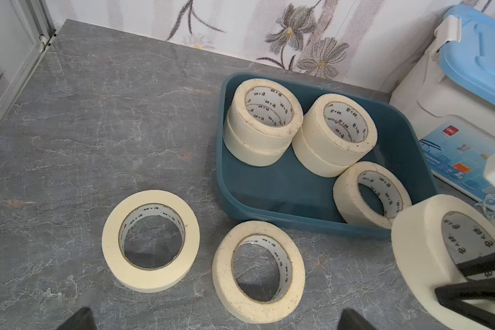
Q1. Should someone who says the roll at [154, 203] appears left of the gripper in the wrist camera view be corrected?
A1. no

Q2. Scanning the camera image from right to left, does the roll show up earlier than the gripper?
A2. no

